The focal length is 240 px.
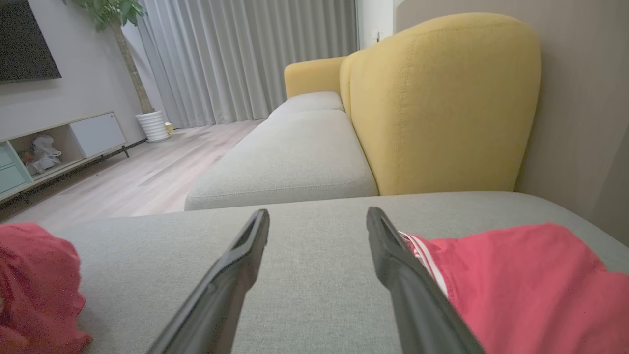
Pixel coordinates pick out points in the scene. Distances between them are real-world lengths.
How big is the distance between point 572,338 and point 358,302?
0.176 meters

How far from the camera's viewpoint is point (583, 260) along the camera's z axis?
0.229 metres

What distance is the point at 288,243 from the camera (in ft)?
1.180

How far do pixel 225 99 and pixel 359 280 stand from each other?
404.2 centimetres

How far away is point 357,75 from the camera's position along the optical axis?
1.099 m

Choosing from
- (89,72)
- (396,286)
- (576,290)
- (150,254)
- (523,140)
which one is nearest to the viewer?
(396,286)

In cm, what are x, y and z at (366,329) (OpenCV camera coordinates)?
(5.0, 13.0, 23.4)

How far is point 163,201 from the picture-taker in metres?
1.496

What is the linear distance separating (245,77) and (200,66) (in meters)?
0.674

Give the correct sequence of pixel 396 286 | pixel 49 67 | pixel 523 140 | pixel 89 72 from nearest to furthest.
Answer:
pixel 396 286 → pixel 523 140 → pixel 49 67 → pixel 89 72

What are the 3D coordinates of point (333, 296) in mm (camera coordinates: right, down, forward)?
(21, 112, 269)

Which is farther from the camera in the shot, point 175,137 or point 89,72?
point 175,137

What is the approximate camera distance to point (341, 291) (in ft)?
0.899

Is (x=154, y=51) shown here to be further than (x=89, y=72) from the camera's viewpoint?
Yes

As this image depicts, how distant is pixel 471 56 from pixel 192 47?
4025mm

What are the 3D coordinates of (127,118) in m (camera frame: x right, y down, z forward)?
(-2.397, -0.995, 3.029)

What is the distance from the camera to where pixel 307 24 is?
323.9cm

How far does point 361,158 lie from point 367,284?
21.70 inches

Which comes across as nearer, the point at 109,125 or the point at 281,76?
the point at 109,125

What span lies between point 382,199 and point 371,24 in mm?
2456

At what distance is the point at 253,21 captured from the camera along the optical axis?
3.233 meters

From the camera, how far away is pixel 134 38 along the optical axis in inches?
125.20

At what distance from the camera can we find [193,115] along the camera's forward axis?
3852 millimetres
